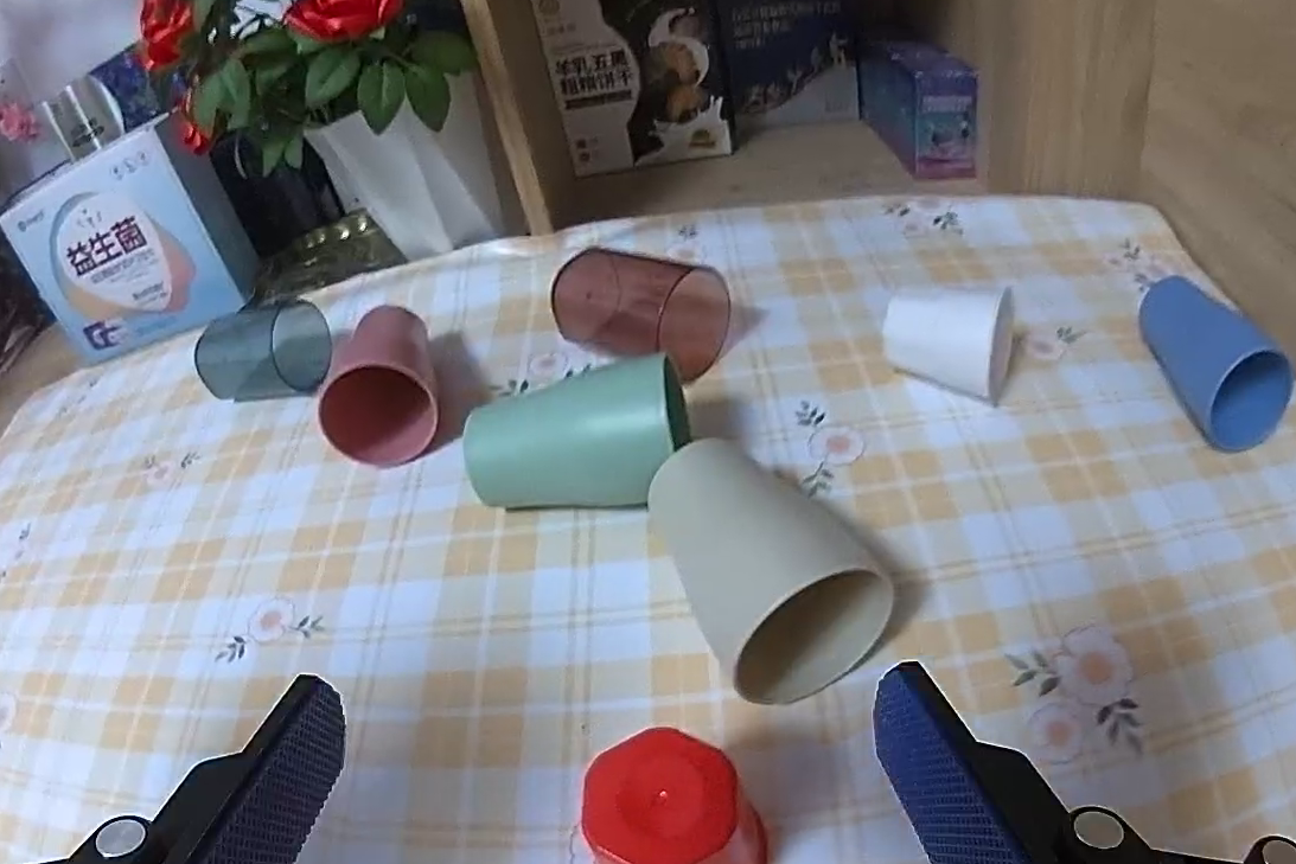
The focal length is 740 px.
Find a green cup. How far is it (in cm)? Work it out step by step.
Position in the image: (591, 440)
Endpoints: (562, 381), (593, 506)
Size in pixels = √((593 - 562)² + (506 - 381)²) = 129 px
Real size ≈ 6.2 cm
Distance = focal length · real size / size in pixels = 740 · 6.2 / 129 = 35.6 cm
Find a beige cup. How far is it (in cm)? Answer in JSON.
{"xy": [722, 536], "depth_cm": 27.6}
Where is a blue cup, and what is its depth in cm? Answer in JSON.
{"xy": [1223, 365], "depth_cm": 28.3}
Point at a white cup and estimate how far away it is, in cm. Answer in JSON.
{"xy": [953, 338], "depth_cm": 35.1}
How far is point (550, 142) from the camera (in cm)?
61.7
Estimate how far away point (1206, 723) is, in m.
0.22
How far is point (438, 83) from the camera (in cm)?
43.0
